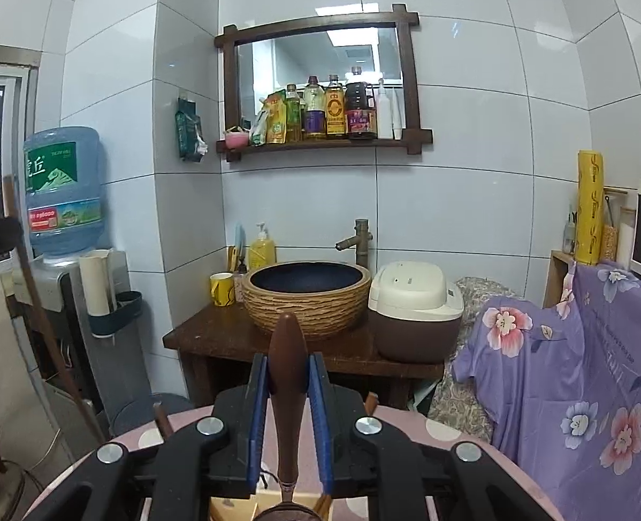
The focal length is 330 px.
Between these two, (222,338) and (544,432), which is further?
(222,338)

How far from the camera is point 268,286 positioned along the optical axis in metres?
1.056

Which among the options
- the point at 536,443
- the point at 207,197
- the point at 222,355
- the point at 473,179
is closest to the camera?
the point at 536,443

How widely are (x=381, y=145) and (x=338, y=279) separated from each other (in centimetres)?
47.5

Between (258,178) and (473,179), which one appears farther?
(258,178)

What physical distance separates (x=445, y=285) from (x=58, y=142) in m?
1.093

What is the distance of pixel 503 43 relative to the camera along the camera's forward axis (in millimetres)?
892

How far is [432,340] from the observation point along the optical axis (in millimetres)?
705

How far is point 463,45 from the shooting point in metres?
0.935

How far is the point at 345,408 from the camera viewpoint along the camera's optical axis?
88mm

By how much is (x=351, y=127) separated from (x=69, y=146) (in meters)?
0.859

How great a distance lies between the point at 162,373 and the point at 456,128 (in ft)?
4.421

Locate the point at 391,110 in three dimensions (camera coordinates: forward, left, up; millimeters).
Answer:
(993, -244, 496)

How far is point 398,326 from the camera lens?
707 mm

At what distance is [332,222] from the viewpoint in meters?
1.194

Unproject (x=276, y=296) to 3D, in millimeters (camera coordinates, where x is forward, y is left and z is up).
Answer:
(820, 109, -89)

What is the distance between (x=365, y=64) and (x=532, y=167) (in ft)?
2.320

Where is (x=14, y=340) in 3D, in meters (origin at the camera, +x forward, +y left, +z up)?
(0.718, 1.021, -0.255)

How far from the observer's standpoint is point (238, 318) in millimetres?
1040

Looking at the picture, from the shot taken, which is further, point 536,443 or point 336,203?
point 336,203

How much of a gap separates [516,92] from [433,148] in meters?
0.424

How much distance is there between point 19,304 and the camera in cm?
73.2

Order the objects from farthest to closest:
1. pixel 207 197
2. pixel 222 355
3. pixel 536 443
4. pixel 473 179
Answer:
pixel 207 197, pixel 473 179, pixel 222 355, pixel 536 443
